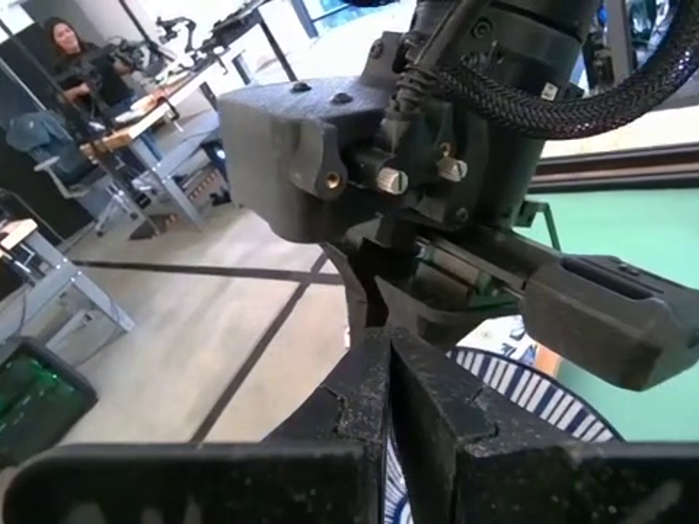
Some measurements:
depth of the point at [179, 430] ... 2.03 m
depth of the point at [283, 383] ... 1.94 m
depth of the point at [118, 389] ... 2.52 m
